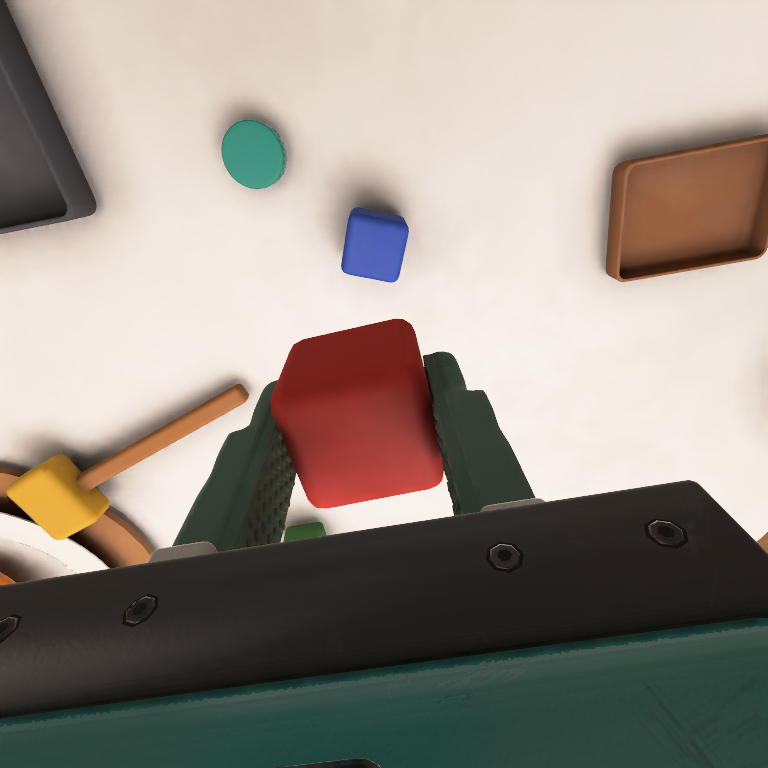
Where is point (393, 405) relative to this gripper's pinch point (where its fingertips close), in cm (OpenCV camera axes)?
(1.0, 0.3, -3.5)

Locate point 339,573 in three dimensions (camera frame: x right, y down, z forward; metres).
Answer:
(-0.006, 0.026, 0.059)

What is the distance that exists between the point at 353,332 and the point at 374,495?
2.10 inches

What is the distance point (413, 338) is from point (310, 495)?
2.29 inches

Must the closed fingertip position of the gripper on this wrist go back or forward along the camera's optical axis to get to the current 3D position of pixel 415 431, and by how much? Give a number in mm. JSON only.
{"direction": "back", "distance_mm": 31}

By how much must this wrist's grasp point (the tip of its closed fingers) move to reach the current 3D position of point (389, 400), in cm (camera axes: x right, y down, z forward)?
(0.9, 0.2, -3.6)

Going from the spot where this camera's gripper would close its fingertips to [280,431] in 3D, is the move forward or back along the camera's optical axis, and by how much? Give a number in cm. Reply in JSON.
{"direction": "back", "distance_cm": 2.9}

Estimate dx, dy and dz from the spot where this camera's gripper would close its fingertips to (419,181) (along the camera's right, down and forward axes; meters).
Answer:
(0.035, -0.161, 0.185)

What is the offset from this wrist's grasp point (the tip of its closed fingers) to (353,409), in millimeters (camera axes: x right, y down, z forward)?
(-1, 5, -35)

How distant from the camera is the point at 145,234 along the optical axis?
0.351 meters

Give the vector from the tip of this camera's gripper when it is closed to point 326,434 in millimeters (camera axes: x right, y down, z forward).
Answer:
(-9, 12, -31)

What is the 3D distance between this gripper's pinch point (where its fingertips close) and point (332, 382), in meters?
0.036

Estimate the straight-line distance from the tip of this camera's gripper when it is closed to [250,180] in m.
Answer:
0.242

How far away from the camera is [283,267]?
1.202 ft

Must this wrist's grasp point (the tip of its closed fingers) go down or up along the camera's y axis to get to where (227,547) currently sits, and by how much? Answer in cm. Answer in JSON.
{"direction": "down", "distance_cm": 3.0}

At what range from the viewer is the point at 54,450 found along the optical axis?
44.9 centimetres

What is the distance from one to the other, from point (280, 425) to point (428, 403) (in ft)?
0.137

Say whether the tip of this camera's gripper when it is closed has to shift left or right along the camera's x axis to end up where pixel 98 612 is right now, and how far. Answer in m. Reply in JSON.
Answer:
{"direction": "left", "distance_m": 0.033}

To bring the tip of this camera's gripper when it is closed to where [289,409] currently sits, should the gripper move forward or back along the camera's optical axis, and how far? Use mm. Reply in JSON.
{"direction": "back", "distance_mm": 35}

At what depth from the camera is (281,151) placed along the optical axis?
12.19 inches
